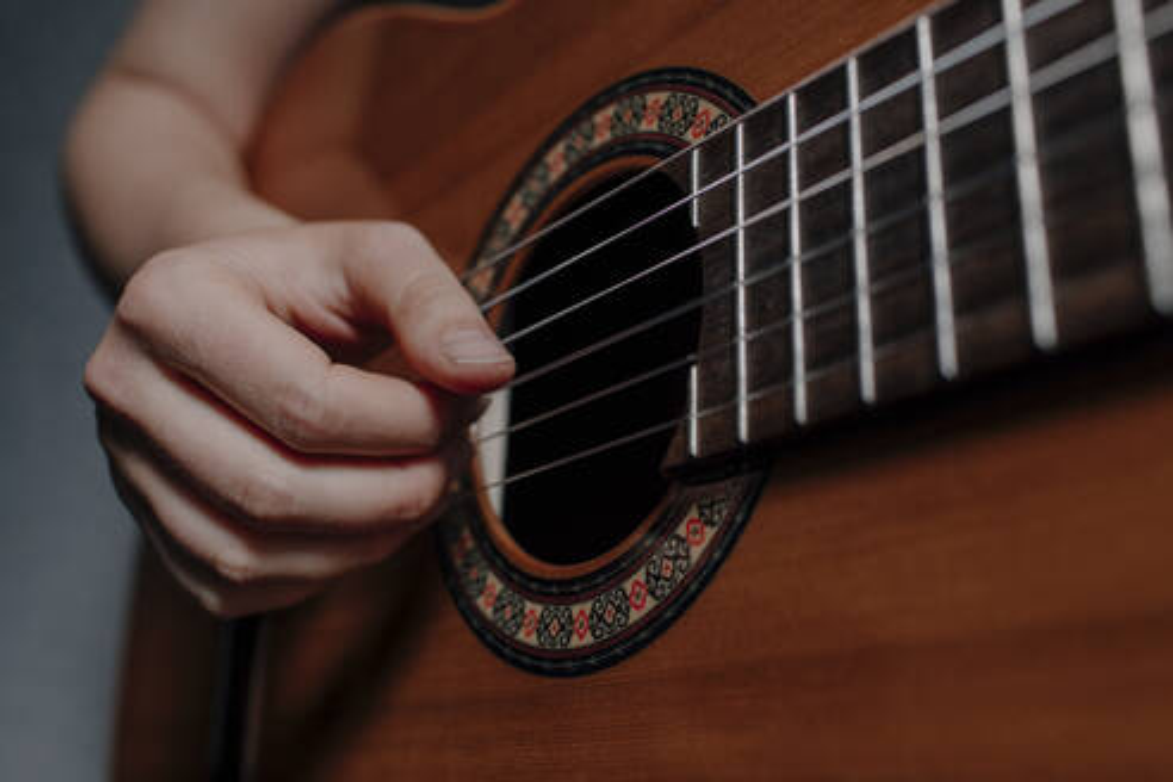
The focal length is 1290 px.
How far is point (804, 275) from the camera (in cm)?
22.0
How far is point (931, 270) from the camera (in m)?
0.199
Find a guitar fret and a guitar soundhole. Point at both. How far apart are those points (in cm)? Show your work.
Guitar fret: at (935, 199), depth: about 20.1 cm
Guitar soundhole: at (609, 418), depth: about 29.2 cm
Offset in the image plane: about 6.1 cm
Depth offset = 29.2 - 20.1 = 9.1 cm
Total distance = sqrt(offset in the image plane^2 + depth offset^2) = sqrt(6.1^2 + 9.1^2) = 11.0 cm
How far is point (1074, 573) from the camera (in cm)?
18.5
